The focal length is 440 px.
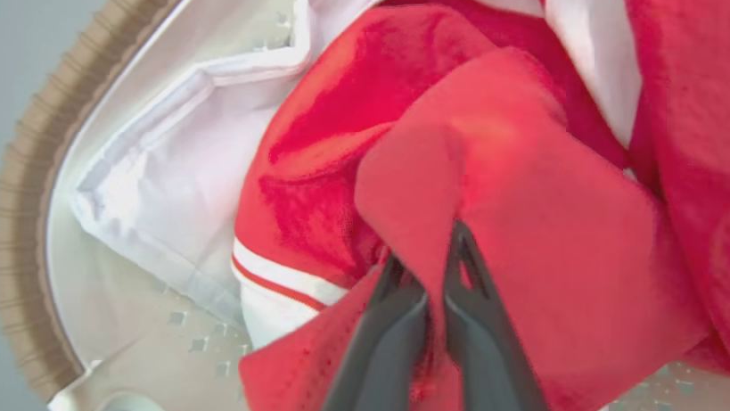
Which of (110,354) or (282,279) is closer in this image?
(110,354)

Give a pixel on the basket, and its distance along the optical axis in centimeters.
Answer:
(31, 199), 12.6 centimeters

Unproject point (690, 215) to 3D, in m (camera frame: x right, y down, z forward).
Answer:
(0.096, 0.003, 0.115)

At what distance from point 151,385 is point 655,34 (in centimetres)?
18.0

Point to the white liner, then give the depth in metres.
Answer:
[156,172], 0.149 metres

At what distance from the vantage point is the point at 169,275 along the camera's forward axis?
0.537 ft

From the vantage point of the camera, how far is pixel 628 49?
0.384 feet

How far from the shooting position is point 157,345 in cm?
15.1

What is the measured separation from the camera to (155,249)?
0.156m

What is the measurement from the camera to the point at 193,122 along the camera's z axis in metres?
0.155

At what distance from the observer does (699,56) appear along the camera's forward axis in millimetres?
101

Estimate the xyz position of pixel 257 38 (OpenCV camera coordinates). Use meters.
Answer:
(-0.037, -0.058, 0.156)

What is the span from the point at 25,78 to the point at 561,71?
309 mm

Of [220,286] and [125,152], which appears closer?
[125,152]

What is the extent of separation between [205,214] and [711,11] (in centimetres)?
17.0

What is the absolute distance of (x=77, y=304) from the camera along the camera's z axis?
0.440 ft

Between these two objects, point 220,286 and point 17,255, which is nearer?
point 17,255

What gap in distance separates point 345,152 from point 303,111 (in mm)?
22

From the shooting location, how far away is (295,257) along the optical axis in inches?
6.64
